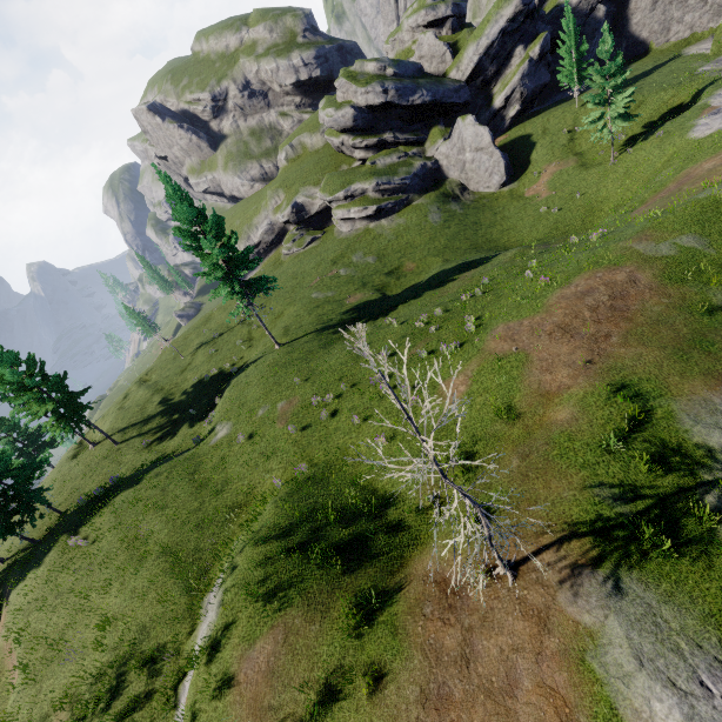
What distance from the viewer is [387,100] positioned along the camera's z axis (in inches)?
1782

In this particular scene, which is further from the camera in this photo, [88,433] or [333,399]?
[88,433]

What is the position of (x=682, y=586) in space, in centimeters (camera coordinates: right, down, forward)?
(730, 511, 842)

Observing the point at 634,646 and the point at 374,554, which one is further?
the point at 374,554

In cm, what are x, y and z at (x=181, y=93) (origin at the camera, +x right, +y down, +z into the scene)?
(-3229, -4820, 6834)

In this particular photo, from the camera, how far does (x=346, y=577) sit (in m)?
12.7

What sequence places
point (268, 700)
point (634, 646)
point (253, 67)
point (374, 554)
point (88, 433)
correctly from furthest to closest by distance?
1. point (253, 67)
2. point (88, 433)
3. point (374, 554)
4. point (268, 700)
5. point (634, 646)

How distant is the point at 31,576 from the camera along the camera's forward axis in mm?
22530

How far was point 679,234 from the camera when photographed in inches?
706

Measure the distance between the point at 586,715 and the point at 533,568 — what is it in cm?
292

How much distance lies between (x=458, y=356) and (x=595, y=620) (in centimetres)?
1271

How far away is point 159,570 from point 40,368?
2177cm

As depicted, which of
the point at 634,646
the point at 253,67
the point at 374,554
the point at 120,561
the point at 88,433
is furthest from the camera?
the point at 253,67

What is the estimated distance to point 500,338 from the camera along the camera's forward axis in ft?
61.2

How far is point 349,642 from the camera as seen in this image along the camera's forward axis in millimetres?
10685

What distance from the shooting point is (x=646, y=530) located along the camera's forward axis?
9.31 meters

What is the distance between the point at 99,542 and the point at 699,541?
1048 inches

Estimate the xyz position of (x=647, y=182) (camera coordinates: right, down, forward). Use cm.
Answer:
(2339, -1455, 3037)

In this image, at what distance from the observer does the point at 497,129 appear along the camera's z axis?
1978 inches

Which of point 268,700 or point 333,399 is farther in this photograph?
point 333,399

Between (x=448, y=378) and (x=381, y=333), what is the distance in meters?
9.64

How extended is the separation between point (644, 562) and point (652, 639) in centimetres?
163

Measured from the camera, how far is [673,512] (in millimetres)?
9668
